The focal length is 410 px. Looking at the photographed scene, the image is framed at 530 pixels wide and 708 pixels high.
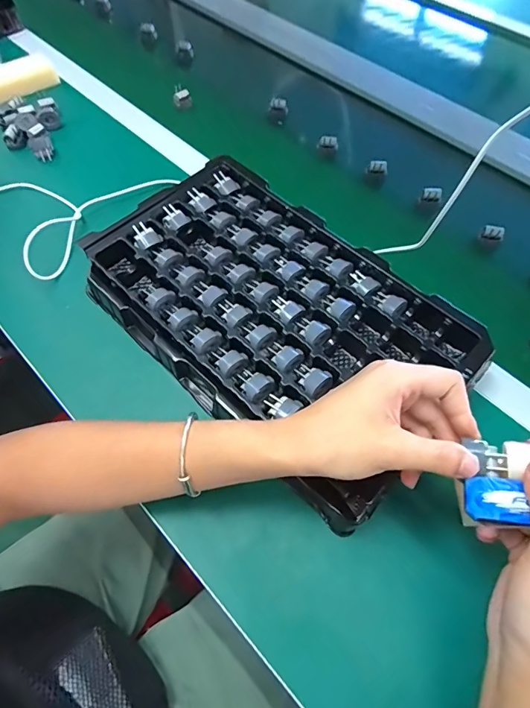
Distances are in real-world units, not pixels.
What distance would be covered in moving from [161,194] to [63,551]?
395 mm

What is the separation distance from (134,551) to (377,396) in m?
0.354

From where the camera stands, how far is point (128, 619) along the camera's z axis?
17.72 inches

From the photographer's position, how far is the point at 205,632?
0.437 metres

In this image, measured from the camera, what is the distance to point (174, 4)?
1203 millimetres

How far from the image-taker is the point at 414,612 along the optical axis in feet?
1.010

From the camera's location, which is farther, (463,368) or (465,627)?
(463,368)

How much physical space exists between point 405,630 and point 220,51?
152.4 cm

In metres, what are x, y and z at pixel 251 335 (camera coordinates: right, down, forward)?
(-0.012, -0.016, 0.370)

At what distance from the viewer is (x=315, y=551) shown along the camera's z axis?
331 mm

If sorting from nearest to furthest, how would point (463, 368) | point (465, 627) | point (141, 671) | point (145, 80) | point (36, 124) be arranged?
point (465, 627) → point (463, 368) → point (141, 671) → point (36, 124) → point (145, 80)

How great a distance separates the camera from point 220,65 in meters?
1.322

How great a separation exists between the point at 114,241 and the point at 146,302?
8.1cm

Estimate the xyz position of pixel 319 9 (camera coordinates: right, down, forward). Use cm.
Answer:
(26.4, -166.3, 200.3)

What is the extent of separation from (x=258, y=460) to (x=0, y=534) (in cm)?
45.4

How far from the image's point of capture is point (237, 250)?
0.416 meters

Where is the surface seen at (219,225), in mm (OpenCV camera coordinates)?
(-48, -136, 439)

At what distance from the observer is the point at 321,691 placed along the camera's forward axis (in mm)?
295

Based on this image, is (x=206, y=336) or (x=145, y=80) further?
(x=145, y=80)

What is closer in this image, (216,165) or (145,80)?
(216,165)

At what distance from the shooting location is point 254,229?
1.431ft

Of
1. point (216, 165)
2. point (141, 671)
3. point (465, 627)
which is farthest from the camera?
point (216, 165)

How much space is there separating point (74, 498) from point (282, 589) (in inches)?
6.79
